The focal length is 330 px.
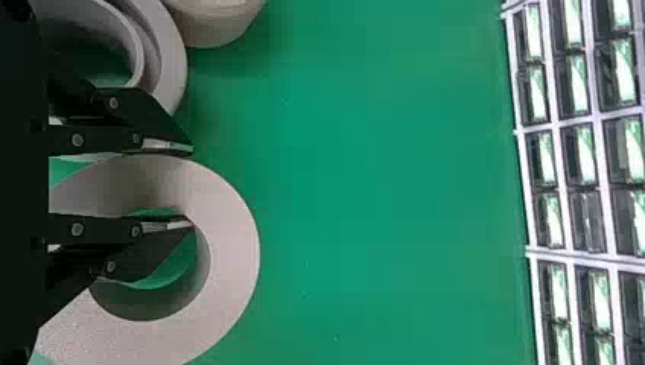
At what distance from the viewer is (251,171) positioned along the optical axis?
0.861 ft

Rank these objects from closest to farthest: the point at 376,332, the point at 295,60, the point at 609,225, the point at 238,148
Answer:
the point at 238,148 < the point at 295,60 < the point at 376,332 < the point at 609,225

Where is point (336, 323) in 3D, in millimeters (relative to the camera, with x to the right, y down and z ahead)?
(12, 124, 294)

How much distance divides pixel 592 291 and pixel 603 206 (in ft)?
0.34

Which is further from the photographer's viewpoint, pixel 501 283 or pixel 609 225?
pixel 501 283

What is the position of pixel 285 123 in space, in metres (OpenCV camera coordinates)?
(-0.033, -0.052, 0.278)

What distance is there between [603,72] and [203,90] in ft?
1.37

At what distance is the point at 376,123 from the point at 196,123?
0.552 ft

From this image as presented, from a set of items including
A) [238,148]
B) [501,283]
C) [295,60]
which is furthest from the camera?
[501,283]

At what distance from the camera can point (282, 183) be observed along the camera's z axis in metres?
0.28

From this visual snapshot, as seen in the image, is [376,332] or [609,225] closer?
[376,332]

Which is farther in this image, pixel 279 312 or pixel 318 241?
pixel 318 241

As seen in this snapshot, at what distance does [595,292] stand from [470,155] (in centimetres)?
21.4

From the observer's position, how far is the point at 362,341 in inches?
12.07

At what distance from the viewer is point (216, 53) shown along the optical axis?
0.26 metres

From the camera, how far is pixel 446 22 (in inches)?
15.24

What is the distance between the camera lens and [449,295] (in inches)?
14.52

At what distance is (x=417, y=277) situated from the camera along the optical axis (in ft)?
1.13

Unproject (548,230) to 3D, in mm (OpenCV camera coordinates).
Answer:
(289, 58, 420)

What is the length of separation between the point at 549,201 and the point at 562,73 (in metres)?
0.16

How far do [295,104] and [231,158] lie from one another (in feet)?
0.24

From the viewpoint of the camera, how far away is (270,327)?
0.26 meters

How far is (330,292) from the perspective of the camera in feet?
0.96
